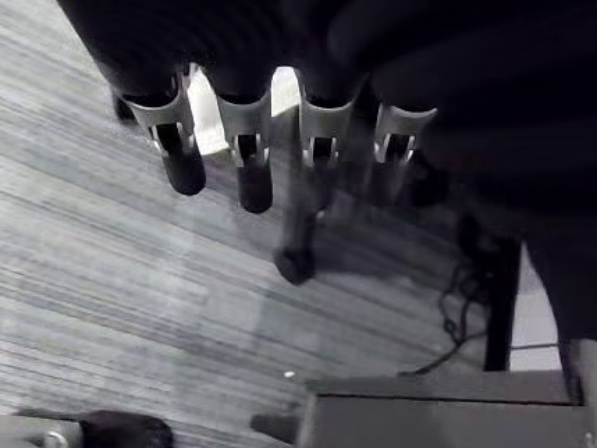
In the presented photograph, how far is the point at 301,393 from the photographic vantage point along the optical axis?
0.643m

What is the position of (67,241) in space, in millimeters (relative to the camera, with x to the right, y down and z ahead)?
(-320, 27, 622)

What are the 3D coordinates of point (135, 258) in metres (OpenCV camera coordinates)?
(-0.234, 0.052, 0.634)

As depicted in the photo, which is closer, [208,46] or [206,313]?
[208,46]

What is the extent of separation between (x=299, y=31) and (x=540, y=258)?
56 millimetres

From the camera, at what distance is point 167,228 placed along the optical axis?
0.653 metres

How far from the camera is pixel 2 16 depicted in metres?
0.655

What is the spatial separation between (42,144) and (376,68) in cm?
69.3

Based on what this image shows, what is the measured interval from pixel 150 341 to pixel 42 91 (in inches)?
15.16

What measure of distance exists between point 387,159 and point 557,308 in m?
0.074

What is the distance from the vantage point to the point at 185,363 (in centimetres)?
62.0

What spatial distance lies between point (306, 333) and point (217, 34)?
2.079ft

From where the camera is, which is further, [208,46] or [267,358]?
[267,358]

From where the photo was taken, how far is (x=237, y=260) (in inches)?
26.25

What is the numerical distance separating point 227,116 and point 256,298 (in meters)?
0.551

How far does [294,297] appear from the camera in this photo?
2.236 ft

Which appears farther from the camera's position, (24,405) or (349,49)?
(24,405)

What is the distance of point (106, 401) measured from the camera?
23.15 inches

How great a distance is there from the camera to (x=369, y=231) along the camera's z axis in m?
0.741

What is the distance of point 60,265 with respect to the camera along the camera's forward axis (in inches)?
24.21

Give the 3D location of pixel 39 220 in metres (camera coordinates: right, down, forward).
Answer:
(-0.355, -0.002, 0.622)
